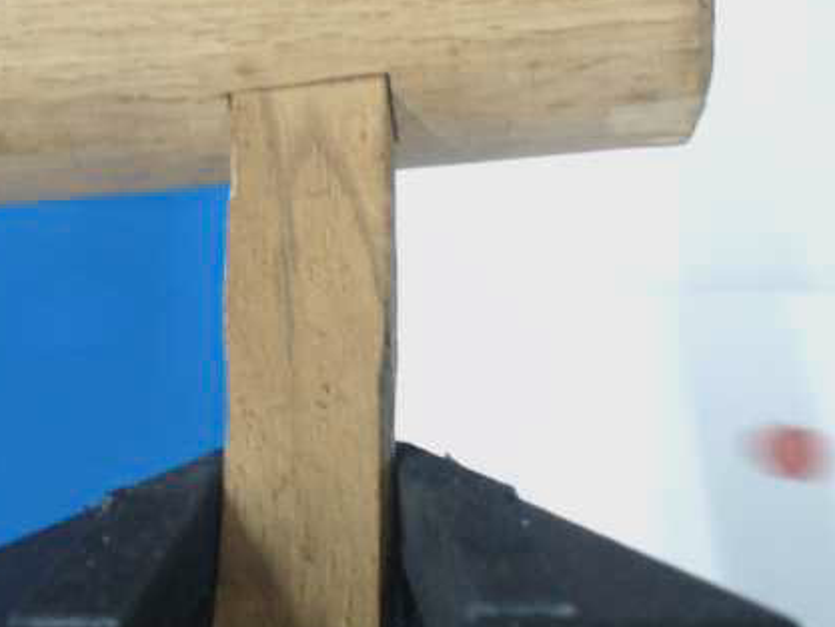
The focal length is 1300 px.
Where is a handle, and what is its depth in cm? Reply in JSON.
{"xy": [309, 415], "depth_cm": 13.6}
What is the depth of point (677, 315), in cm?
33.6
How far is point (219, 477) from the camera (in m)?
0.14
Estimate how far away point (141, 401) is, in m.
0.35
